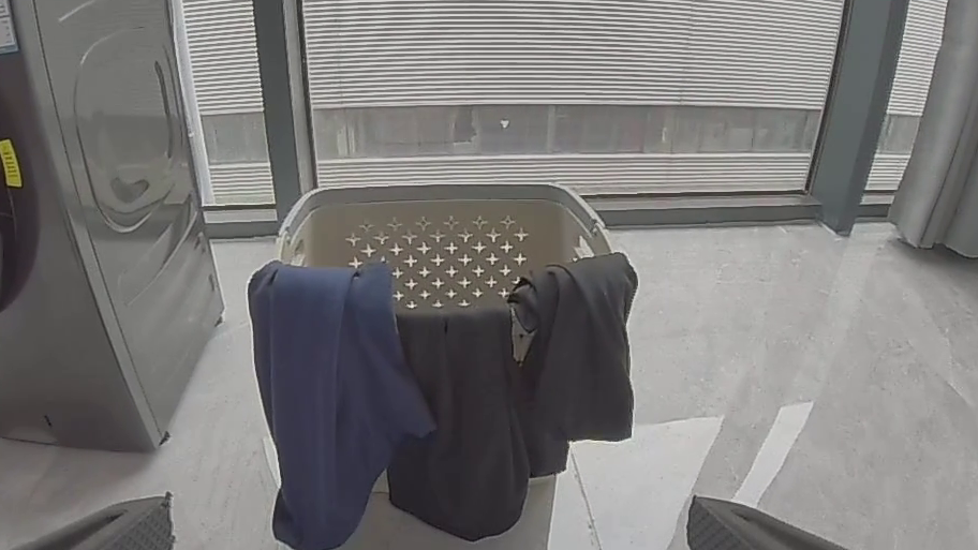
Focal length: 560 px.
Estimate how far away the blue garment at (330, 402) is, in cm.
58.5
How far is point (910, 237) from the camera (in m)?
1.220
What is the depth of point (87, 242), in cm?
60.7
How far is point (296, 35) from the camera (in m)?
1.189
